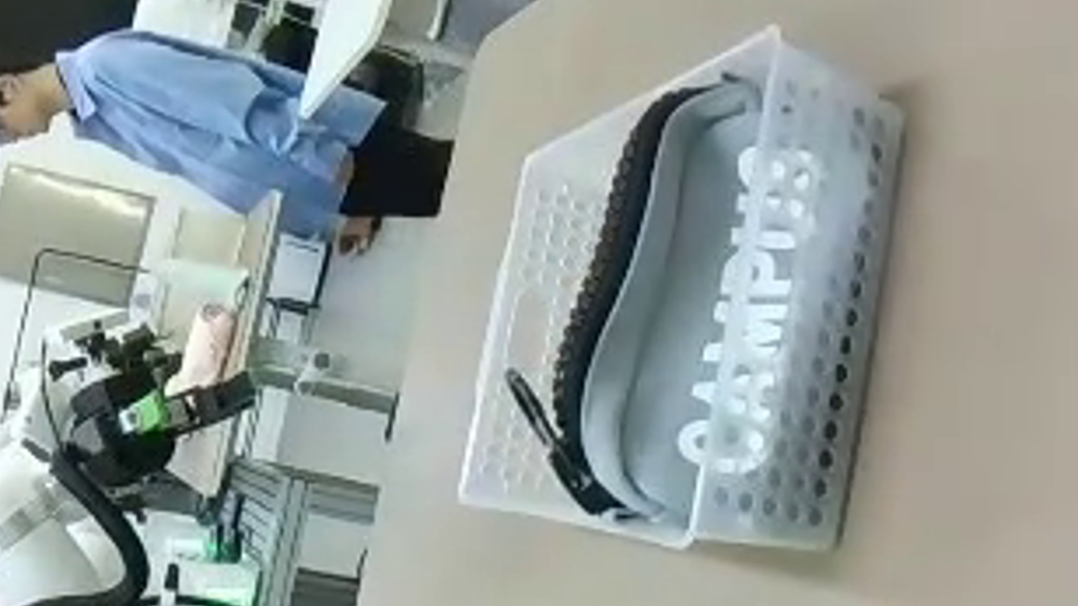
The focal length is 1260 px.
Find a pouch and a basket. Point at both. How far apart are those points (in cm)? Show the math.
Pouch: pixel (642, 285), depth ~ 52.2 cm
Basket: pixel (852, 313), depth ~ 50.2 cm
Offset across the image ~ 8.6 cm
Depth offset = 52.2 - 50.2 = 2.0 cm
Straight-line distance = sqrt(offset across the image**2 + depth offset**2) = sqrt(8.6**2 + 2.0**2) = 8.8 cm
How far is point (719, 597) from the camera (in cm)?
59.1
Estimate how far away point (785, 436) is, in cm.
49.1
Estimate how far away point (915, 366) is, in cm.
47.7
